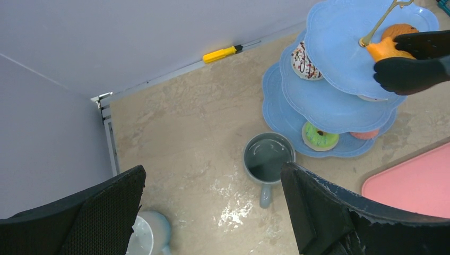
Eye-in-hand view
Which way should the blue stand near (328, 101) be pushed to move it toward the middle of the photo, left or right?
left

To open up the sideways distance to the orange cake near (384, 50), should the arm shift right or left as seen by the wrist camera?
left

